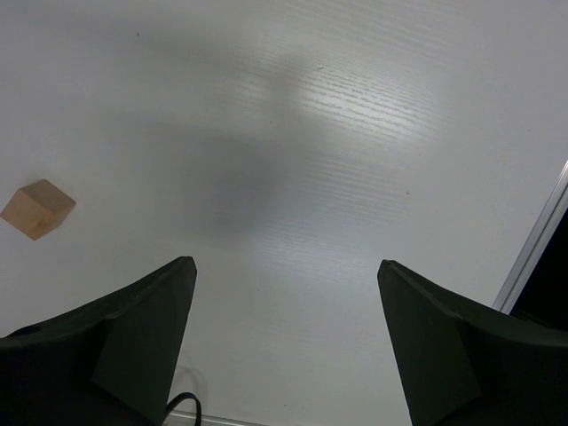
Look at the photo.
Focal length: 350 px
The fingertips would draw level with the tan cube after a forward move of 0.092 meters.
The arm's lateral step to align the jaws with the tan cube is 0.181 meters to the left.
